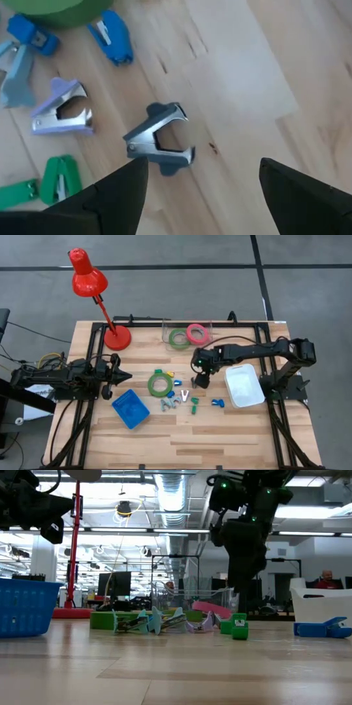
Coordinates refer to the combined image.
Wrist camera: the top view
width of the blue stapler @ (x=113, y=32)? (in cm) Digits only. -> 2.5
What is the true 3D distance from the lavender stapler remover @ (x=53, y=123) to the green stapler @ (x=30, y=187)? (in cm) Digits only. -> 5.8
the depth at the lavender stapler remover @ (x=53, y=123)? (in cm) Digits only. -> 17.8
